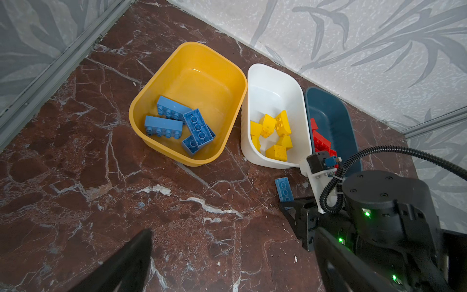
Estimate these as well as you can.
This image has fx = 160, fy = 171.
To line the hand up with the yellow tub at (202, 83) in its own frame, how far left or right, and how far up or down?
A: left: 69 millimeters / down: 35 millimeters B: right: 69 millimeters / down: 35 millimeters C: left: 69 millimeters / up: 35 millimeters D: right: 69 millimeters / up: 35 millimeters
C
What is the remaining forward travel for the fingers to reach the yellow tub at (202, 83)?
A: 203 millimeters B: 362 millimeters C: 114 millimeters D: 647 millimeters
B
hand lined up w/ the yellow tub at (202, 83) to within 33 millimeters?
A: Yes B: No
B
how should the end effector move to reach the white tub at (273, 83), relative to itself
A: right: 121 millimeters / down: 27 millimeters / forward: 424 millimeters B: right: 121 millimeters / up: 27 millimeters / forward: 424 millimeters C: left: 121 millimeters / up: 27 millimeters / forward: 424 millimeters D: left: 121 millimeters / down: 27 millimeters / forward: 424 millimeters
B
